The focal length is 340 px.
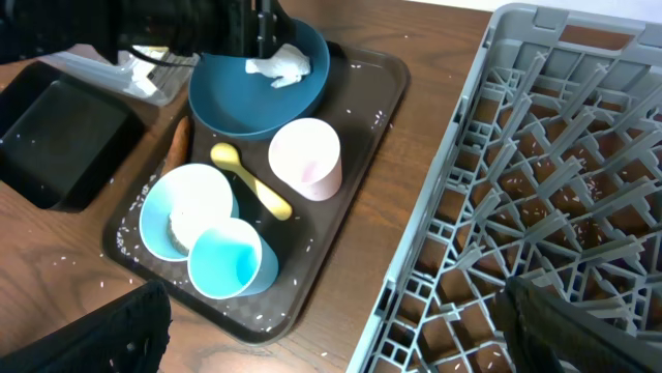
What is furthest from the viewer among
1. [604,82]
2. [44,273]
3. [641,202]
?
[44,273]

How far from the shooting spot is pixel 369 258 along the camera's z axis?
1.255 feet

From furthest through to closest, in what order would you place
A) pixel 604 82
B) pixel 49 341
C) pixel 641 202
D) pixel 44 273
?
1. pixel 44 273
2. pixel 604 82
3. pixel 641 202
4. pixel 49 341

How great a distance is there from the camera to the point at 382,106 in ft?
1.48

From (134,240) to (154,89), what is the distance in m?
0.22

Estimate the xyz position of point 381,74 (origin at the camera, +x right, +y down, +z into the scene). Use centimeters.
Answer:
(7.5, -15.6, 47.3)

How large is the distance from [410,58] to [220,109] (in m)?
0.28

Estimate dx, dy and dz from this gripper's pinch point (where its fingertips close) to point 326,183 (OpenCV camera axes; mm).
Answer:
(-1, -36, 265)

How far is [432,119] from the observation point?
43.4 cm

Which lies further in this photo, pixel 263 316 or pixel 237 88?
pixel 237 88

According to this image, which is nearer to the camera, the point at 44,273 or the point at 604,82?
the point at 604,82

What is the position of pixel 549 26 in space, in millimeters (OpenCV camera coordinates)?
(238, -169, 356)

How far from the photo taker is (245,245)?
0.37 m

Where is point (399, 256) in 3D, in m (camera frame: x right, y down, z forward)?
(0.060, 0.059, 0.279)

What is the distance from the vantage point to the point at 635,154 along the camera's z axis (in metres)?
0.32

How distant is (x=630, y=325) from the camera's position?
29.6 cm

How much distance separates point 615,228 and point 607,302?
0.08m

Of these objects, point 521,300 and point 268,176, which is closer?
point 521,300

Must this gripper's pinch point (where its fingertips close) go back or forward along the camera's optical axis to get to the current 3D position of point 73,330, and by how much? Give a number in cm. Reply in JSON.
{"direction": "back", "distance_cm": 2.9}

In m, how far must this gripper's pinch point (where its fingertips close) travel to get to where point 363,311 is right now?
0.29

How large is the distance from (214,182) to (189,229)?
70 mm

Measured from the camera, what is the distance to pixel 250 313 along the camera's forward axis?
38.1cm

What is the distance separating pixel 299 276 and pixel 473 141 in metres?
0.26

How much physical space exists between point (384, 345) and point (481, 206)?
0.17 metres

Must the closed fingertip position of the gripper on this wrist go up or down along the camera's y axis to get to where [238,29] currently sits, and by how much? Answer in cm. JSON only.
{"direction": "up", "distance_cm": 19.0}

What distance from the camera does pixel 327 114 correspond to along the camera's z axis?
0.46 meters

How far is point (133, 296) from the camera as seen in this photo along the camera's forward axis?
8.2 centimetres
